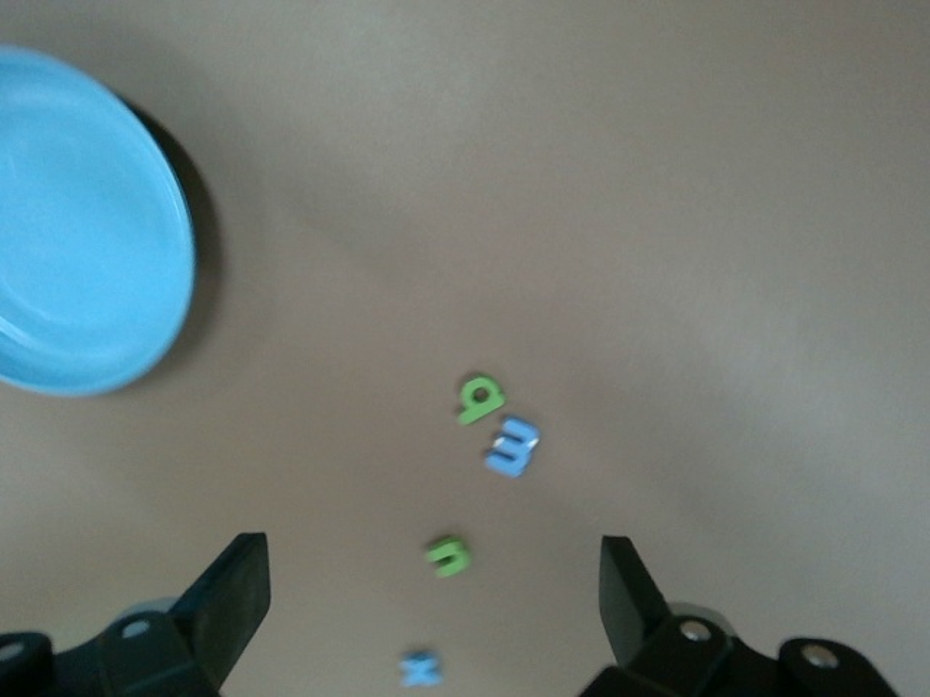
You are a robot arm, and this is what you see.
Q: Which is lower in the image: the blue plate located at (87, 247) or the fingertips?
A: In the image, the fingertips appear lower than the blue plate located at (87, 247).
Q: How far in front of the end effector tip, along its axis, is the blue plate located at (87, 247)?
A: Looks like 19.8 centimetres.
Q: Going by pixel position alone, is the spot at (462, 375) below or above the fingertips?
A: In the image, the spot at (462, 375) is above the fingertips.
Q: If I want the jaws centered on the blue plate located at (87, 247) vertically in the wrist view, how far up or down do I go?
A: Jog 11.3 centimetres up.
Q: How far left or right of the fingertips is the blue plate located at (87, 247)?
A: Just about 23.1 centimetres to the left.
